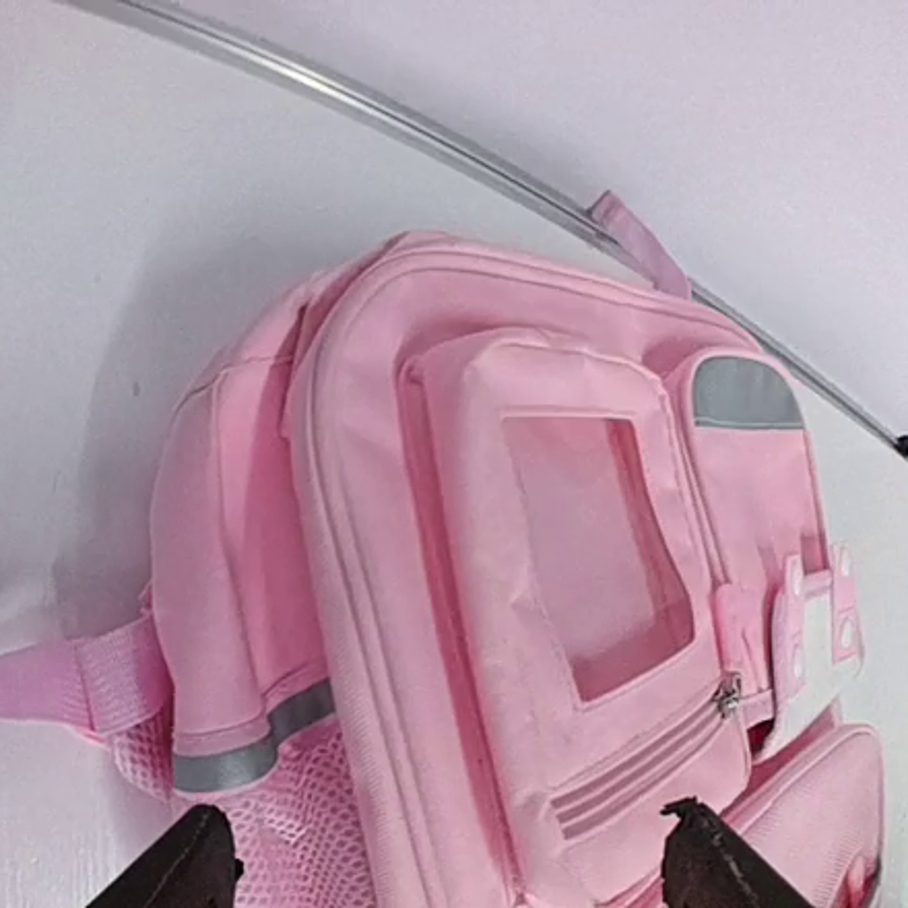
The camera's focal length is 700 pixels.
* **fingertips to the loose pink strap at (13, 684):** 165 mm
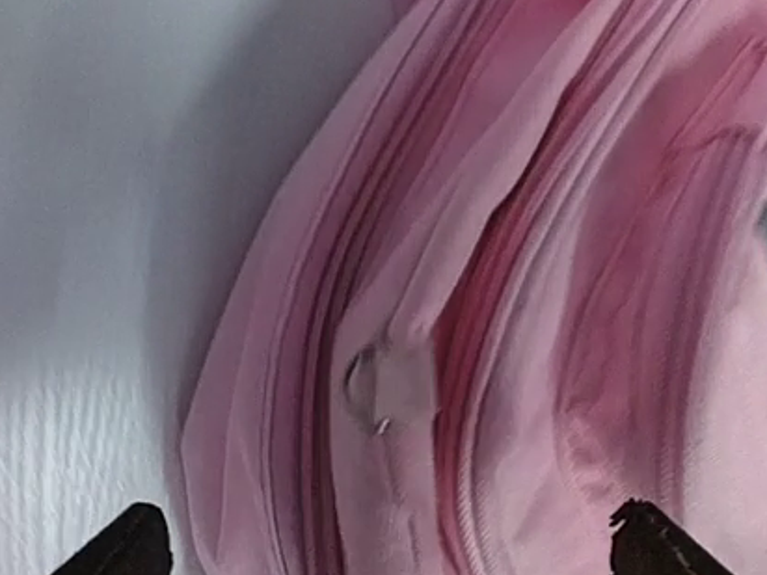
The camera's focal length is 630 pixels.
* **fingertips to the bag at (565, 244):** 66 mm
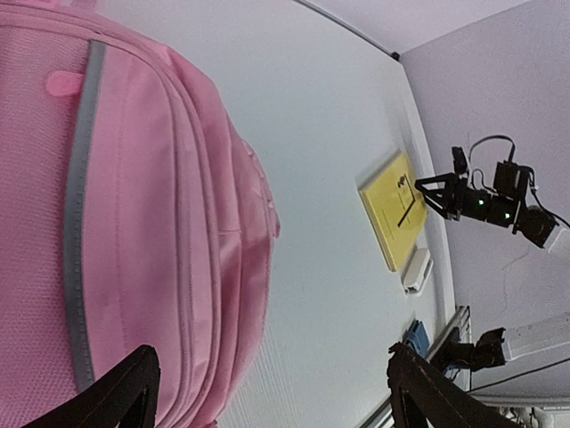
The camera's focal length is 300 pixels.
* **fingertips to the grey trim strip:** 114 mm
